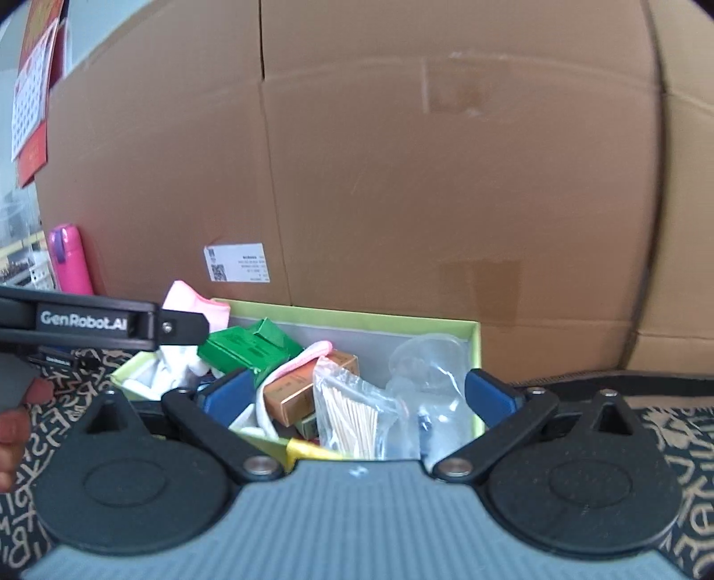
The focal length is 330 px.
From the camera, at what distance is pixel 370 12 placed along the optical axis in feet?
0.623

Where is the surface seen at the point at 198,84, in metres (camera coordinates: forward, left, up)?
(0.251, 0.155, 0.201)

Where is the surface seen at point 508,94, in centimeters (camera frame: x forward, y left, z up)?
(19.3, -11.0, 14.2)

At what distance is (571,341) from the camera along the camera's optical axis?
0.258 meters

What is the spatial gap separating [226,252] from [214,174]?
0.268ft

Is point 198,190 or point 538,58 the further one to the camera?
point 198,190

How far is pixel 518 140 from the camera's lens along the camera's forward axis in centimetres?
20.6

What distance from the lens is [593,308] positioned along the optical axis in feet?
0.787

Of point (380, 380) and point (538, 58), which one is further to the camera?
point (380, 380)

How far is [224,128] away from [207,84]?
0.053 m

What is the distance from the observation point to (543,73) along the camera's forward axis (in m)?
0.177

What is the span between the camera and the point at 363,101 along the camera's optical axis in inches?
8.85

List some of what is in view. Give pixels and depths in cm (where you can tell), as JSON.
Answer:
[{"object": "pink bottle", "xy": [71, 260]}, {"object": "green carton", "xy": [245, 350], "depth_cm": 26.1}, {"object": "brown carton", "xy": [294, 392], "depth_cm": 23.8}, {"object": "light-green tray box", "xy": [357, 314], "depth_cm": 30.0}]

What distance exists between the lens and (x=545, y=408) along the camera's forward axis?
0.074m

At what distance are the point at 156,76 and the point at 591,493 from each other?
0.436 metres

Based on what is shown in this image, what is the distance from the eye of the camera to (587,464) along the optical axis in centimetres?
4.7

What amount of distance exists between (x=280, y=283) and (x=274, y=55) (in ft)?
0.700

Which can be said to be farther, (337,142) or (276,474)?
(337,142)
